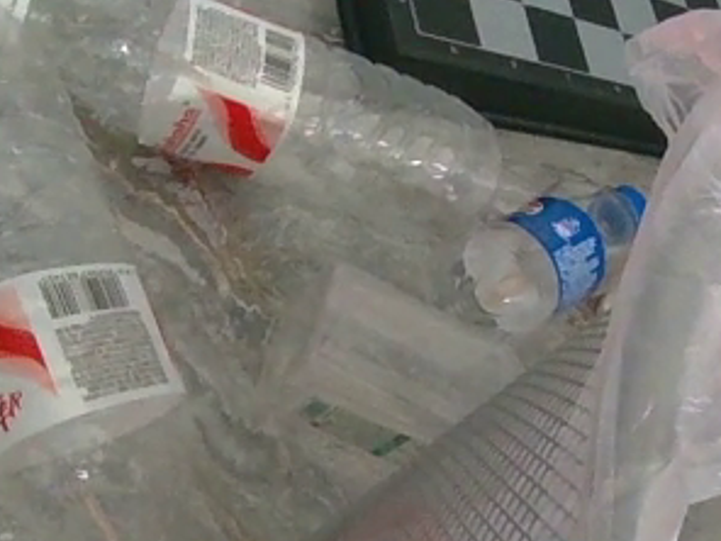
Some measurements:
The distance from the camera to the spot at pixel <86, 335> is 31.8cm.
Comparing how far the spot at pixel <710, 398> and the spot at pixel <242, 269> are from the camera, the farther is the spot at pixel <242, 269>.
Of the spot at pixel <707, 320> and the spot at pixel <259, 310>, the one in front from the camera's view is the spot at pixel <707, 320>.
